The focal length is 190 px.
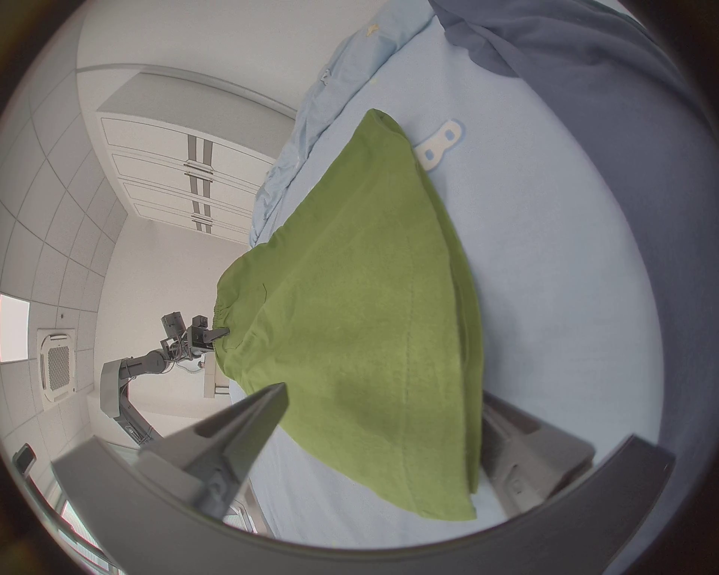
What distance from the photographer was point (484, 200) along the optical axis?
0.079 meters

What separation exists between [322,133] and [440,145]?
435mm

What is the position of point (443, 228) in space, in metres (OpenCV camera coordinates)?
(0.044, -0.031, 0.092)

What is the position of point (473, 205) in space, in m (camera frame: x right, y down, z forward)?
(0.057, -0.041, 0.083)

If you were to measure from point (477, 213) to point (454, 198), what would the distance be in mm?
18

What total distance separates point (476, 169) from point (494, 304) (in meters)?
0.072

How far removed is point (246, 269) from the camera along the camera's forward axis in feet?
0.992

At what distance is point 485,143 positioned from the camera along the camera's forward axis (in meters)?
0.079

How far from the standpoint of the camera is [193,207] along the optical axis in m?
1.477

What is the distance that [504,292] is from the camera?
0.066 meters

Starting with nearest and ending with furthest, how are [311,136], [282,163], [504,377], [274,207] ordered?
[504,377] → [311,136] → [282,163] → [274,207]

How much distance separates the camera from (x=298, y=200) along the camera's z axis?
0.381m

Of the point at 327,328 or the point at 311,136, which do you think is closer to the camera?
the point at 327,328

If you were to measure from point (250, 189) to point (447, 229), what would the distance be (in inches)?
67.14

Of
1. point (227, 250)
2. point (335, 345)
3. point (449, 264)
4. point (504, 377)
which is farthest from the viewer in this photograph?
point (227, 250)

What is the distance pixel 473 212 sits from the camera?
0.083 m

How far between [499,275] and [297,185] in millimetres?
509

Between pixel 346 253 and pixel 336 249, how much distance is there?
1.5cm

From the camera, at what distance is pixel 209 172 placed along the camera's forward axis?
1.080 m

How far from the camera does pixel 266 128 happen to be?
102.3 cm

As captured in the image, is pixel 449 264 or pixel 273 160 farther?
pixel 273 160

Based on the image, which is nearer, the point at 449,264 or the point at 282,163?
the point at 449,264

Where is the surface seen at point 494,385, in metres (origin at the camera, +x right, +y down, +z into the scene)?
(0.053, 0.038, 0.061)
